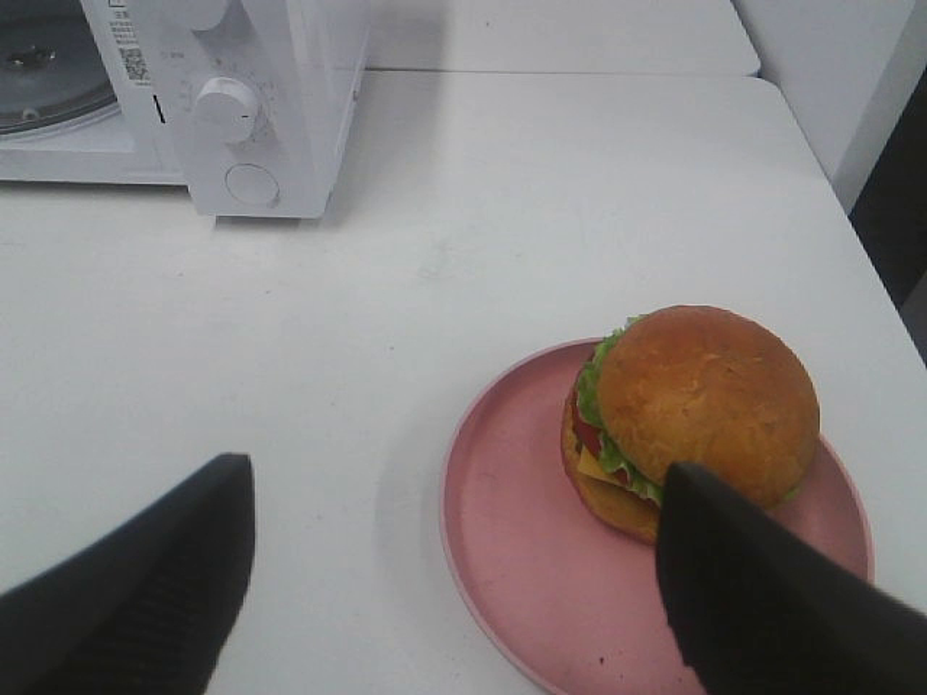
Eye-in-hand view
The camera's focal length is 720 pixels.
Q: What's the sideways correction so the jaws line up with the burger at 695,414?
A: right by 10.3 centimeters
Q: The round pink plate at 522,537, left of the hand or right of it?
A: right
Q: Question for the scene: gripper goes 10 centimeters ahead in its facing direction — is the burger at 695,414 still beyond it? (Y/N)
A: Y
